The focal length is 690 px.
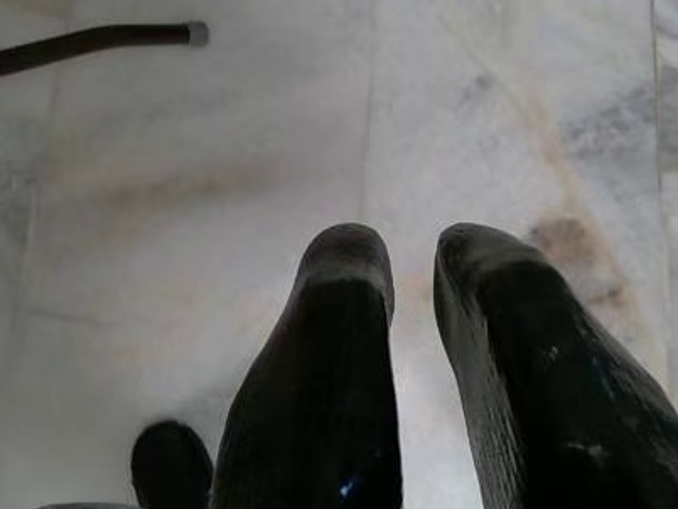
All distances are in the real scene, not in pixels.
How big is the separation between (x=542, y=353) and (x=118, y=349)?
0.613 meters

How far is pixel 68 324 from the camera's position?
0.631m

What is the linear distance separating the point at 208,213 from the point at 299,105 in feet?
0.466

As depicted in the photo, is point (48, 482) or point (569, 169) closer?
point (48, 482)

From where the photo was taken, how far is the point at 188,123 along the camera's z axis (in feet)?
2.186

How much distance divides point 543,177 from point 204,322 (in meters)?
0.366

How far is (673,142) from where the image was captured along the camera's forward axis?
71.1cm

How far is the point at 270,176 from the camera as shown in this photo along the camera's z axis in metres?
0.666

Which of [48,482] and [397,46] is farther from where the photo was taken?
[397,46]

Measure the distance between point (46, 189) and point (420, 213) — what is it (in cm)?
36.1

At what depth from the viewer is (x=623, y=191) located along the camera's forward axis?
0.698 metres

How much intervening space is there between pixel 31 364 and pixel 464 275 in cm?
62.5

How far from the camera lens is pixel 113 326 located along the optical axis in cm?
63.4

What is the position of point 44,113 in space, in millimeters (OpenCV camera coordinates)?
(-287, -137, 655)

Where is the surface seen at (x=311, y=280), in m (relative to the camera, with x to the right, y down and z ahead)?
(-0.003, 0.003, 0.078)

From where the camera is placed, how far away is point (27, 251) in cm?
63.6

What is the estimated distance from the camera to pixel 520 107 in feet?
2.302

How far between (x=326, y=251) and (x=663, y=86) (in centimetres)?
74.6

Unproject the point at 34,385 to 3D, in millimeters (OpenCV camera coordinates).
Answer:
(-273, 116, 622)

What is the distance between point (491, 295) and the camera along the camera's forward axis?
2.87 inches
